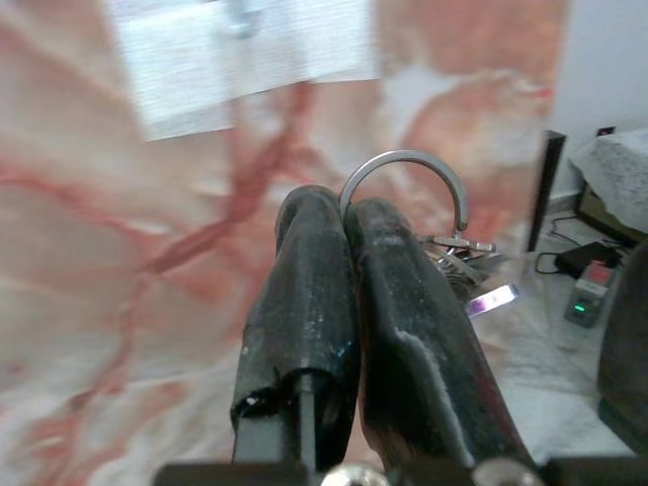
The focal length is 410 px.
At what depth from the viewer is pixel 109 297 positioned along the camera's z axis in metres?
0.176

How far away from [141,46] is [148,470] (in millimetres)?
222

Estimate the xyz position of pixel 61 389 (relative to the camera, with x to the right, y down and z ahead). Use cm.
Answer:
(-12.0, 7.2, 18.8)

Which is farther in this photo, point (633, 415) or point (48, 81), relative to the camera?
point (633, 415)

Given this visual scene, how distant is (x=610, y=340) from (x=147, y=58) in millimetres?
1024

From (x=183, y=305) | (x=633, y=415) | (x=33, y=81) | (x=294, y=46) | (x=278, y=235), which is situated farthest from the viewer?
(x=633, y=415)

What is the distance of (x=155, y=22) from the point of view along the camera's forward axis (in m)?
0.137

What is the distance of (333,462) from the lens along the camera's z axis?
67 millimetres

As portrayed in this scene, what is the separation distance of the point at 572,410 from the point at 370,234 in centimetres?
115.1

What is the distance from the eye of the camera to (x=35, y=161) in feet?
0.470

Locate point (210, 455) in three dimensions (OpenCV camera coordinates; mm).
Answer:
(-67, 132, 243)

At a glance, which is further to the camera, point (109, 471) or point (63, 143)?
point (109, 471)

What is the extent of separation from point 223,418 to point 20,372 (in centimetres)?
10.3

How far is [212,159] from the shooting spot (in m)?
0.165

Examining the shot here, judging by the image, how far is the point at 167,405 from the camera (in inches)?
8.45

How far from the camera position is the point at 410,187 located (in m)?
0.206

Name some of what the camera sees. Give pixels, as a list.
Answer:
- keys (457, 253)

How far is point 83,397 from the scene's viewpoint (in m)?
0.195
